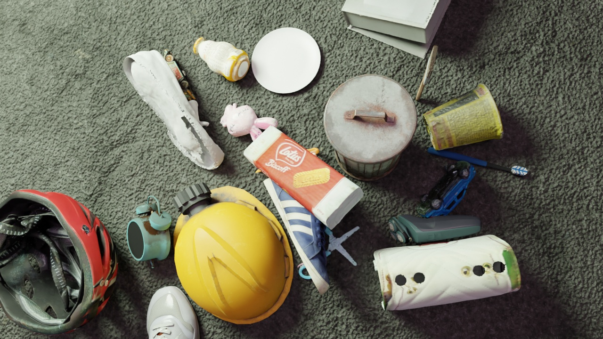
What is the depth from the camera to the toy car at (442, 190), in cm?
73.6
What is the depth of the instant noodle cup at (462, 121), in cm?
73.6
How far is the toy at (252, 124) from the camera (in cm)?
81.0
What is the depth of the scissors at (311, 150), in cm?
78.3
